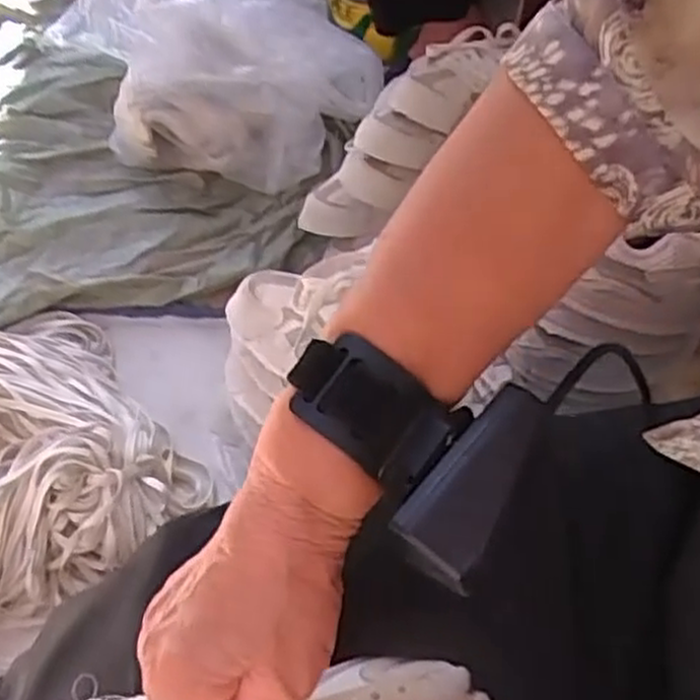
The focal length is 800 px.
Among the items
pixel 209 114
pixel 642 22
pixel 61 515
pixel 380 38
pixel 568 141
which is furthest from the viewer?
pixel 380 38

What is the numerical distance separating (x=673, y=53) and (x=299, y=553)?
19.9cm

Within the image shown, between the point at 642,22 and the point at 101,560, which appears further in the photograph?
the point at 101,560

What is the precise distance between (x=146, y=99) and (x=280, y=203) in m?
0.221

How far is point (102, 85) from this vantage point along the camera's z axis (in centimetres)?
119.5

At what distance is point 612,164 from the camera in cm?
27.6

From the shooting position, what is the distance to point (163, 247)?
3.352 feet

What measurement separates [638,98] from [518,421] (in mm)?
115

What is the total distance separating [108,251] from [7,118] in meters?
0.343

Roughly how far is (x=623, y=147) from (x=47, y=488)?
2.025ft

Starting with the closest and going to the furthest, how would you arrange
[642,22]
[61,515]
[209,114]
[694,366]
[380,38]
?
[642,22]
[61,515]
[694,366]
[209,114]
[380,38]

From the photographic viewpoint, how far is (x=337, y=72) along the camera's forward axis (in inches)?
43.42

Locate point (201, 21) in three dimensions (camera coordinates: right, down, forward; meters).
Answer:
(-0.203, -0.449, 1.073)

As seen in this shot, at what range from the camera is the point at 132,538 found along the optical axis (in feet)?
2.398

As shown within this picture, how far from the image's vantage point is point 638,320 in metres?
0.587

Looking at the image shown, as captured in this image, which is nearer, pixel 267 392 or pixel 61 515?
pixel 267 392

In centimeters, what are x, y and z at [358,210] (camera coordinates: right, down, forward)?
(0.9, -15.4, 88.4)

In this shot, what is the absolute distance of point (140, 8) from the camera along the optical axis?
1045mm

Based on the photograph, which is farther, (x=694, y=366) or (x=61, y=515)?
(x=694, y=366)

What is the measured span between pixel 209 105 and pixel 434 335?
84.9 centimetres

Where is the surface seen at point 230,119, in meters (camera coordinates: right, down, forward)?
(-0.159, -0.308, 1.054)

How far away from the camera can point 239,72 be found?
1.035 m

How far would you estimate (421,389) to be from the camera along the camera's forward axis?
285 millimetres
